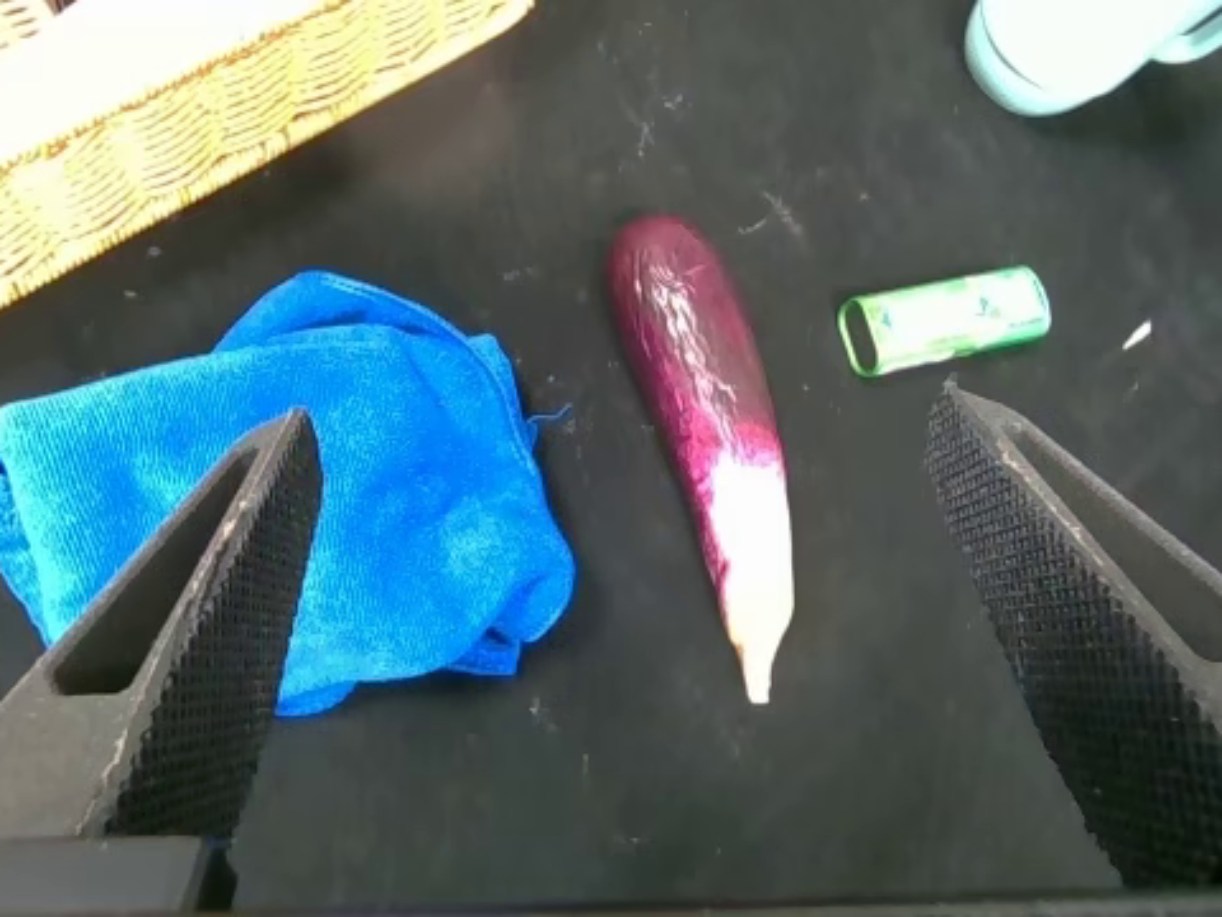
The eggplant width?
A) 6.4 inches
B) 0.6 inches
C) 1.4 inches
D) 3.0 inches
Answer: C
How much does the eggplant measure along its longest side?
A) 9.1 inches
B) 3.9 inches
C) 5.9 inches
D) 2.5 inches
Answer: C
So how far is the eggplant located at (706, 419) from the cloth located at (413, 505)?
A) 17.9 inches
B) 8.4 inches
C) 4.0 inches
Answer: C
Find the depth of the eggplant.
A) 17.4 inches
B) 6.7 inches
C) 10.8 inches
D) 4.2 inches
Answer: C
